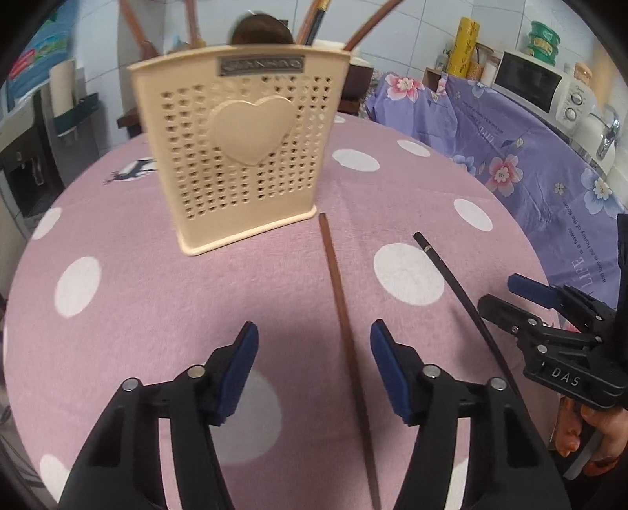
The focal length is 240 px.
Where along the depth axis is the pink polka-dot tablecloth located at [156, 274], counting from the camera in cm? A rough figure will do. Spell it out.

Seventeen centimetres.

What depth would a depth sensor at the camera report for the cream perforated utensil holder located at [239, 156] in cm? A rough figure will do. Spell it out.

Fourteen centimetres.

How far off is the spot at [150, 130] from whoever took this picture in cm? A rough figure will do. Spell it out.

Ten centimetres.

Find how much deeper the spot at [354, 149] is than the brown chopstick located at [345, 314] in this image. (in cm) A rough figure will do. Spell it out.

Eighteen centimetres.

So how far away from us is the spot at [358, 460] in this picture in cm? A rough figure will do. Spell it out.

Eleven centimetres.

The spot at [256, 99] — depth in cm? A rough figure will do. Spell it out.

Twelve centimetres.

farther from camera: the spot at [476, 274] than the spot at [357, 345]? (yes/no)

Yes.

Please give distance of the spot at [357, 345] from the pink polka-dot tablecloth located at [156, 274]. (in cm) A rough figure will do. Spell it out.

Seventeen centimetres.

